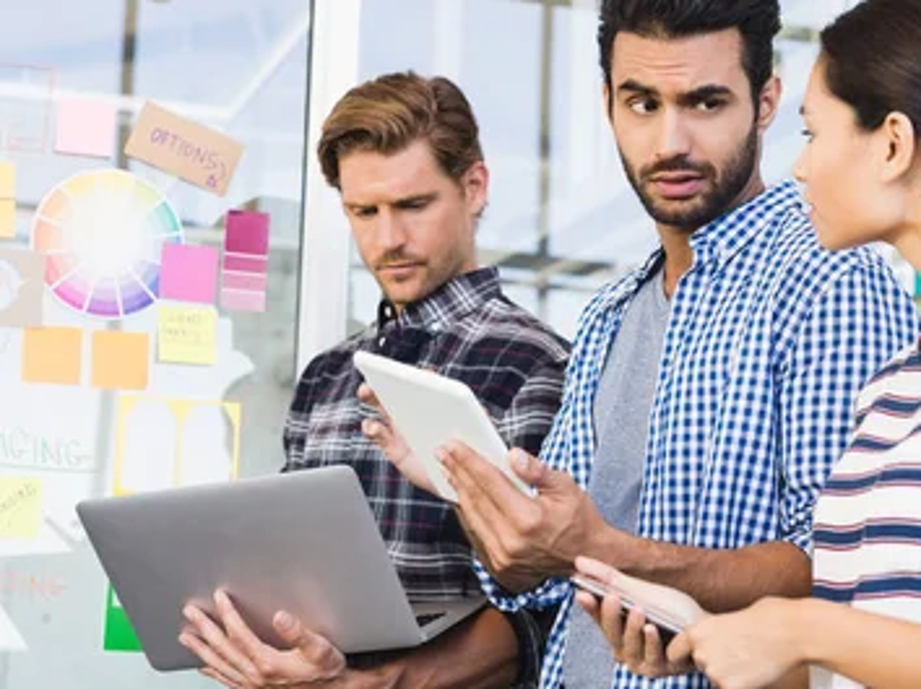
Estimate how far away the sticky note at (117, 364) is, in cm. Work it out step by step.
Opposite edges: (120, 330), (120, 390)
Physical size ≈ 9.1 cm
Apparent size = 390 − 330 = 60 px
Focal length ≈ 1740 px
Depth = focal length × physical size / apparent size = 1740 × 9.1 / 60 = 263.9 cm
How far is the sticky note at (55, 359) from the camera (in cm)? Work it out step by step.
Opposite edges: (21, 356), (81, 356)
Physical size ≈ 9.0 cm
Apparent size = 81 − 21 = 60 px
Depth = focal length × physical size / apparent size = 1740 × 9.0 / 60 = 261.0 cm
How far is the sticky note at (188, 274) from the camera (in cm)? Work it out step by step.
Opposite edges: (188, 243), (188, 303)
Physical size ≈ 9.3 cm
Apparent size = 303 − 243 = 60 px
Depth = focal length × physical size / apparent size = 1740 × 9.3 / 60 = 269.7 cm
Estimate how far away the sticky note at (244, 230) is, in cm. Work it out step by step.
Opposite edges: (223, 232), (270, 232)
Physical size ≈ 7.2 cm
Apparent size = 270 − 223 = 47 px
Depth = focal length × physical size / apparent size = 1740 × 7.2 / 47 = 266.6 cm
